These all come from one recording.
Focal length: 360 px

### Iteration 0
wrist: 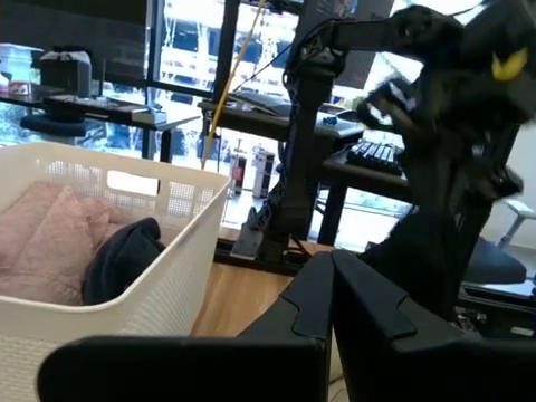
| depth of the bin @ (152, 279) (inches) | 11 |
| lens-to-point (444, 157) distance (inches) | 13 |
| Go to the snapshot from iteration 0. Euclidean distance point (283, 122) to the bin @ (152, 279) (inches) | 35 |
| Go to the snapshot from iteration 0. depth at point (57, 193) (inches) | 23 |

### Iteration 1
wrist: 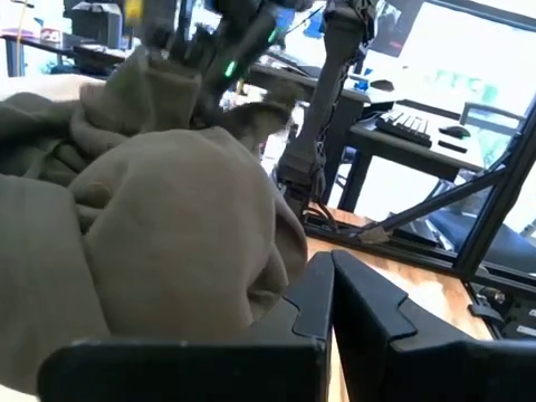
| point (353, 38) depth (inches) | 22 |

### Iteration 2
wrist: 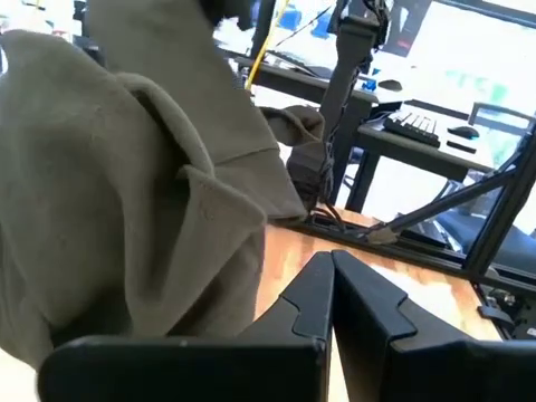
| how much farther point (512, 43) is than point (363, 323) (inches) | 108 |
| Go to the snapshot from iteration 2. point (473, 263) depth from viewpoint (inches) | 29 |
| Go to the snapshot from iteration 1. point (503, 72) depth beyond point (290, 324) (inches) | 113 |
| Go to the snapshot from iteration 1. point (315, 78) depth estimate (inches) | 42 |
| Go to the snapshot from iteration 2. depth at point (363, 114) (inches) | 38 |
